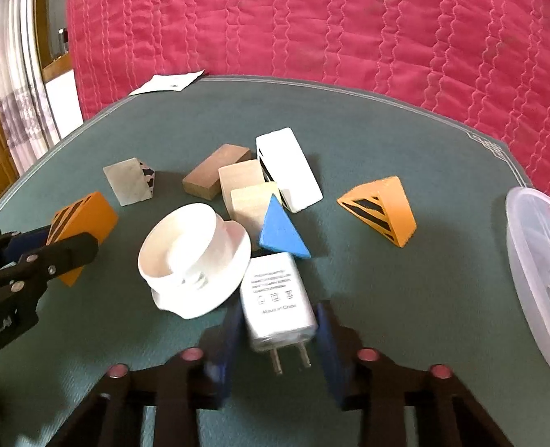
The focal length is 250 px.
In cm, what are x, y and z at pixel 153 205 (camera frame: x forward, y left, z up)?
(18.4, 9.6, 1.5)

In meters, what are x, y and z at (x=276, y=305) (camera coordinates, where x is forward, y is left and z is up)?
(0.107, -0.001, -0.036)

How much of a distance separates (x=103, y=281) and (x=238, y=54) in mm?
479

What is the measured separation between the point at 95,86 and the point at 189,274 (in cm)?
80.1

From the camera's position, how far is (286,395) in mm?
96

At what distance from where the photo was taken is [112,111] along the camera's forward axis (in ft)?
1.23

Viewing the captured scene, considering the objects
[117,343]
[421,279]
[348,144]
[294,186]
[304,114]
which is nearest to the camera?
[117,343]

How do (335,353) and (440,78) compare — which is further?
(440,78)

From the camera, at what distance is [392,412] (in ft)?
0.15

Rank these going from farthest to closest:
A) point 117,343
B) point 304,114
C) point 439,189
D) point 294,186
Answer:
point 304,114 > point 439,189 > point 294,186 > point 117,343

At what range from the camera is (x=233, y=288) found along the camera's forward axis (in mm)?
112

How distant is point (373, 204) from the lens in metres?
0.16

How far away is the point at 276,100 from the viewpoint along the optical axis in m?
0.34

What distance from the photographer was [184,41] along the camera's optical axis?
1.389 ft

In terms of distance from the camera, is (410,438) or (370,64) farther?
(370,64)

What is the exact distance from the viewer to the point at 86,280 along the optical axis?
0.441ft

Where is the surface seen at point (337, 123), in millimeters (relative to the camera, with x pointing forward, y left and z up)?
(284, -75, 122)

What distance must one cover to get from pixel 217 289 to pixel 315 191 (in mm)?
106

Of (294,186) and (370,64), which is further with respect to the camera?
(370,64)

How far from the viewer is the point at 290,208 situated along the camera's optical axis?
6.98 inches

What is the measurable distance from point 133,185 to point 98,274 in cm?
7.5

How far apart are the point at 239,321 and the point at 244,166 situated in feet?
0.35

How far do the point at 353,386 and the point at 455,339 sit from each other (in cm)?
9.6
